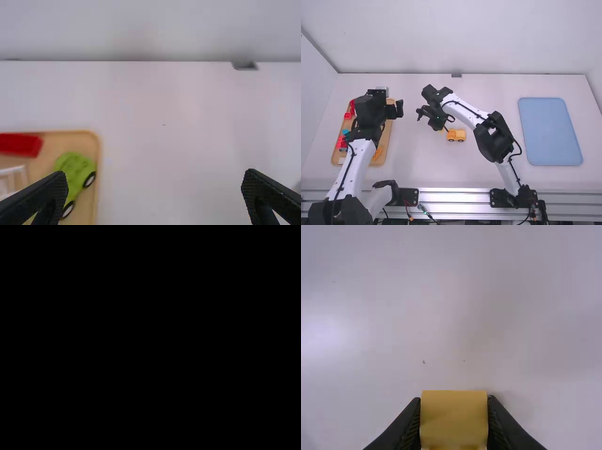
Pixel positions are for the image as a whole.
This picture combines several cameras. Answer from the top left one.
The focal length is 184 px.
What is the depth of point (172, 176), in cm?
30.9
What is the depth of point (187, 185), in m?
0.303
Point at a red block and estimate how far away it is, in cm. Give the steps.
Location: (18, 145)
Endpoints: (19, 156), (21, 133)
Span in the image = sqrt((21 - 19)^2 + (156 - 133)^2) = 23 px
Real span ≈ 3.6 cm
Distance = focal length * real span / span in the image = 184 * 3.6 / 23 = 28.8 cm
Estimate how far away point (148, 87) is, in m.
0.412
